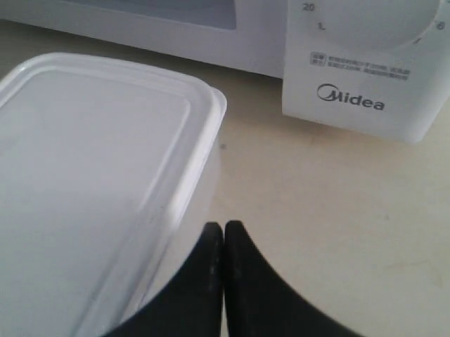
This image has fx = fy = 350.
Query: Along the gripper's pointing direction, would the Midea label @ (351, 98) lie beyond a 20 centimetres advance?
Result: Nope.
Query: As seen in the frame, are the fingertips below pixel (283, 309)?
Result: Nope.
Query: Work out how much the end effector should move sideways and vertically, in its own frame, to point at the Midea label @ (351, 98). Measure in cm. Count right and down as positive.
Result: 7.3, -3.2
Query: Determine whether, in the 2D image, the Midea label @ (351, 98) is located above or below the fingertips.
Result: Above.
